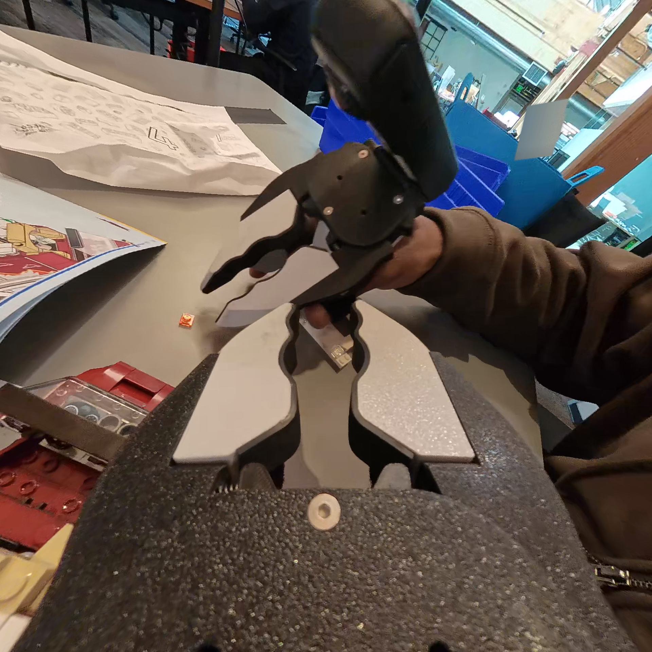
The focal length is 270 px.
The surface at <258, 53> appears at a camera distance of 1.88 m.
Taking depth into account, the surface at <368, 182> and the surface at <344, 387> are 0.15 m apart.
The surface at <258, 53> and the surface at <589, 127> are 5.25 m apart.
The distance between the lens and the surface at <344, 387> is 0.22 m.
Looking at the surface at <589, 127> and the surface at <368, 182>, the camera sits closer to the surface at <368, 182>.
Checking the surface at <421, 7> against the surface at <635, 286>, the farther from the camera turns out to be the surface at <421, 7>.
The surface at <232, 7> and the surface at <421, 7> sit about 1.24 m from each other.
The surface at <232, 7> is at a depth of 1.60 m.
